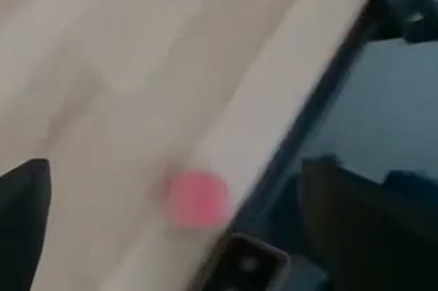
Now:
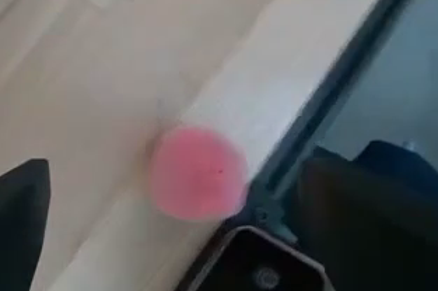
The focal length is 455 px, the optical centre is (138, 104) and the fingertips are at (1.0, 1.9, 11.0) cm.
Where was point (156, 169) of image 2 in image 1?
[171, 198]
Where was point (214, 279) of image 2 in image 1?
[218, 269]
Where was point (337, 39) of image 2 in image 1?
[300, 90]
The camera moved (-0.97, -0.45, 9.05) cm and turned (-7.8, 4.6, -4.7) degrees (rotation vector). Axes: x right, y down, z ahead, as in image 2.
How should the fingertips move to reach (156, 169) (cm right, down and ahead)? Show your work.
Same point in image 1: (171, 198)
Lens distortion: small
Corrected for the turn = (171, 198) rotated by (7.8, -4.6, 4.7) degrees = (129, 136)
Parallax in y = 136 - 169 = -33 px
Pixels from centre = 136 - 104 = 32 px
Depth = (focal length * move down - pixels from centre * move ahead) / parallax = (455 * (-0.45) - 32 * 9.05) / (-33) = (-204.75 - 289.6) / (-33) = -494.35 / (-33) = 15.0 cm
Right of the camera = (x - centre x) * depth / focal length = (156 - 138) * 15.0 / 455 = 0.6 cm
Down from the camera = (y - centre y) * depth / focal length = (169 - 104) * 15.0 / 455 = 2.1 cm
From the fingertips = (right, down, depth) - fingertips = (0.6, 2.1, 15.0) - (1.0, 1.9, 11.0) = (-0.4, 0.2, 4.0) cm
Would the fingertips close on that exact spot? no
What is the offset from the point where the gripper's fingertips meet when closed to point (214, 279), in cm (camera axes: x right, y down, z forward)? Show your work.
Same point in image 1: (218, 269)
Lens distortion: small
Corrected for the turn = (218, 269) rotated by (7.8, -4.6, 4.7) degrees = (168, 205)
Parallax in y = 205 - 279 = -74 px
Pixels from centre = 205 - 104 = 101 px
Depth = (focal length * move down - pixels from centre * move ahead) / parallax = (455 * (-0.45) - 101 * 9.05) / (-74) = (-204.75 - 914.05) / (-74) = -1118.8 / (-74) = 15.1 cm
Right of the camera = (x - centre x) * depth / focal length = (214 - 138) * 15.1 / 455 = 2.5 cm
Down from the camera = (y - centre y) * depth / focal length = (279 - 104) * 15.1 / 455 = 5.8 cm
From the fingertips = (right, down, depth) - fingertips = (2.5, 5.8, 15.1) - (1.0, 1.9, 11.0) = (1.5, 3.9, 4.1) cm
Would the fingertips close on that exact spot? no
